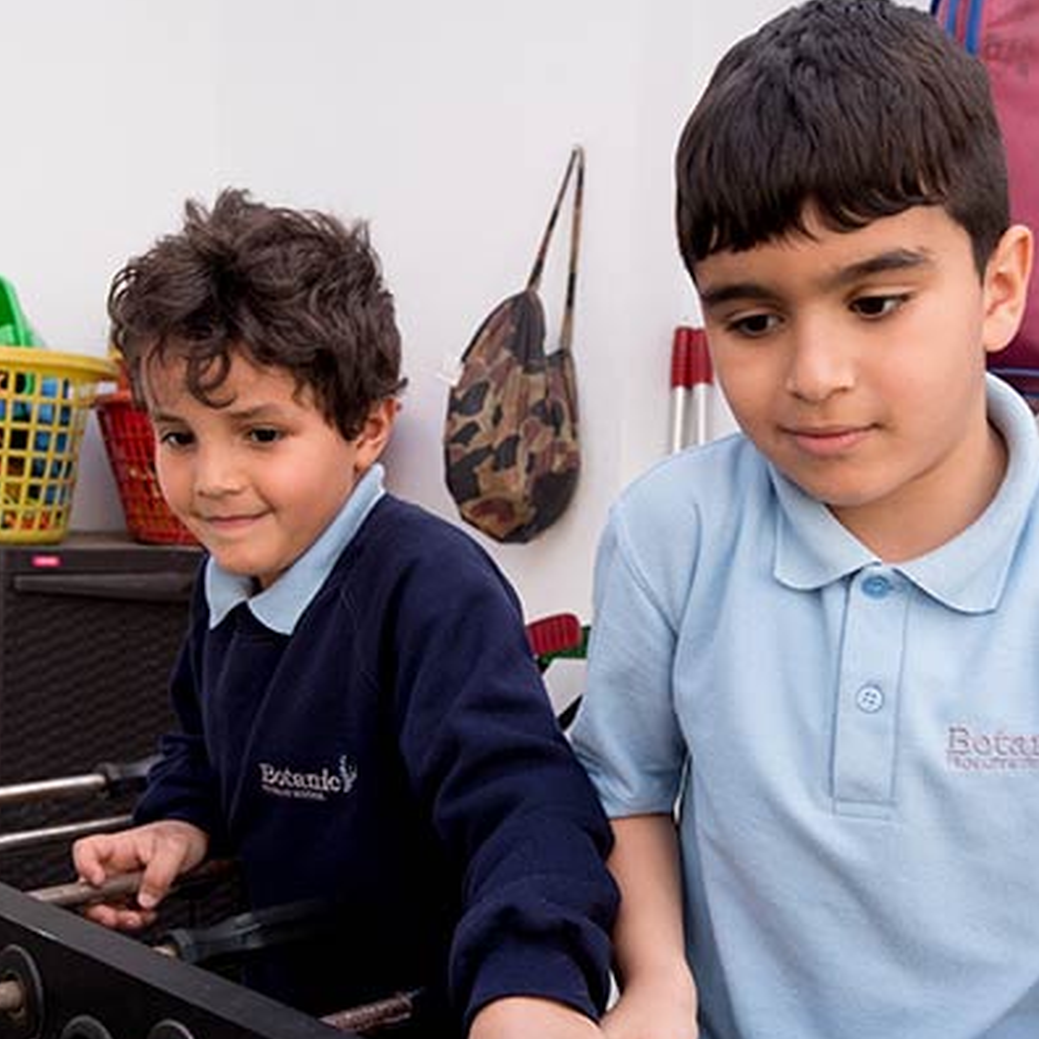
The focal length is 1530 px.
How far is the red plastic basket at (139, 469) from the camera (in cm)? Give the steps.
Edge pixels: (107, 393), (163, 546)
Physical size ≈ 25.2 cm
Apparent size = √((163 − 107)² + (546 − 393)²) = 163 px
Distance = focal length × physical size ÷ apparent size = 1530 × 25.2 ÷ 163 = 236.5 cm
